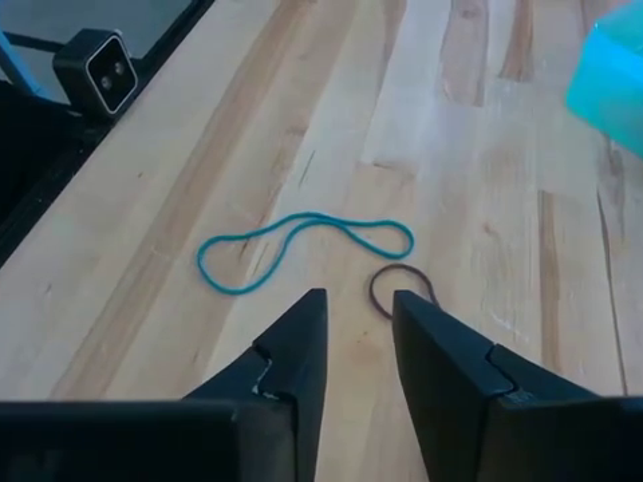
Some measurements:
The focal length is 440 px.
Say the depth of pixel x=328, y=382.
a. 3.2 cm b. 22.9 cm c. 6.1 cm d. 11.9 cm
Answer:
b
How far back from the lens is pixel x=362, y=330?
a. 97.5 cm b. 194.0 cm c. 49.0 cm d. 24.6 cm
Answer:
d
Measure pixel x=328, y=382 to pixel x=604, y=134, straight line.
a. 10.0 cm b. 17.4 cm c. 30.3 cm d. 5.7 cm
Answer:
c
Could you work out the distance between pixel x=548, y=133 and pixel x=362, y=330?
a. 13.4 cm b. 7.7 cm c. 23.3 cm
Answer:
c
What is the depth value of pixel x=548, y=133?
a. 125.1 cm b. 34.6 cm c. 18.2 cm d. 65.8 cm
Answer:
b
